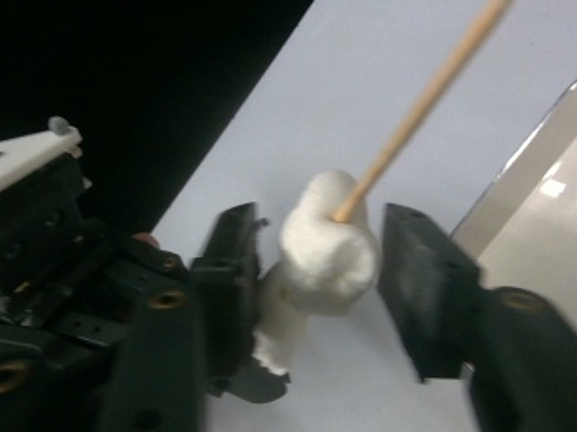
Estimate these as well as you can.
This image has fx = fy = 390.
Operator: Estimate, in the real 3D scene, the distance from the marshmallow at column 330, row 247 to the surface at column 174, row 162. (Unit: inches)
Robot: I'd say 37.2 in.
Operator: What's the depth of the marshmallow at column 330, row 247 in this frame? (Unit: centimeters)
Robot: 9.1 cm from the camera.
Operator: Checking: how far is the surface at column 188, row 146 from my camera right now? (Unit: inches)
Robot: I'd say 38.2 in.
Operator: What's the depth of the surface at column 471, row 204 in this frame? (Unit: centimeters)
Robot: Approximately 20.4 cm.
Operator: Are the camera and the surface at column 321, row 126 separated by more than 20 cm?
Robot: Yes.
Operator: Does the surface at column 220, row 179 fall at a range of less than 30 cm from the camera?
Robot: No.
